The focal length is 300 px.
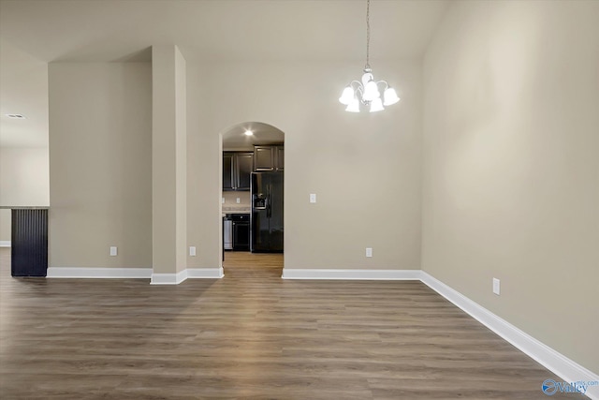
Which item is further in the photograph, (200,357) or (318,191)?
(318,191)

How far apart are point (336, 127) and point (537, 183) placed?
8.39 feet

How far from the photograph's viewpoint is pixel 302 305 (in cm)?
306

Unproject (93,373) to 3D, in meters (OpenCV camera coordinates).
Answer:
(-1.27, 1.06, 1.83)

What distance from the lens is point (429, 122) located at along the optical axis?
3.88m

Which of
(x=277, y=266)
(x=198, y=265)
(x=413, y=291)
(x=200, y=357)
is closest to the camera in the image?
(x=200, y=357)

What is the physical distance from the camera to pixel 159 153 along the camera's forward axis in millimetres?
3891

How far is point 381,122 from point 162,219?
10.6 feet

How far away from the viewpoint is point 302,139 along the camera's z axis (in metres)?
4.18

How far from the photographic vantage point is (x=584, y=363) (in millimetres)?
1669

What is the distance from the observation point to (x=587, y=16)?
5.50 ft

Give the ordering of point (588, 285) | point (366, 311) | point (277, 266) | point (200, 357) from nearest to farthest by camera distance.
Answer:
point (588, 285)
point (200, 357)
point (366, 311)
point (277, 266)

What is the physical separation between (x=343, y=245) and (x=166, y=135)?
2.81 m

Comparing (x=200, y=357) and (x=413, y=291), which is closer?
(x=200, y=357)

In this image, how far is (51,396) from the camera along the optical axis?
1614 mm

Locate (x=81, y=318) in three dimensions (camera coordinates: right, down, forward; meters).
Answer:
(-1.97, 1.08, 2.70)

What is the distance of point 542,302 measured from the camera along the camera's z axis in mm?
1991

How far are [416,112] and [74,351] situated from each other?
441 cm

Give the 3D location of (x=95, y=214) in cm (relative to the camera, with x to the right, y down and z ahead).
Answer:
(-289, 20, 423)

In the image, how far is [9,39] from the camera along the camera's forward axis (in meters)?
3.78

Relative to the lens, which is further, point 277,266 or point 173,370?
point 277,266

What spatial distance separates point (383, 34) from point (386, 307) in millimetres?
3242

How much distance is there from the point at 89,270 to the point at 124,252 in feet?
1.78
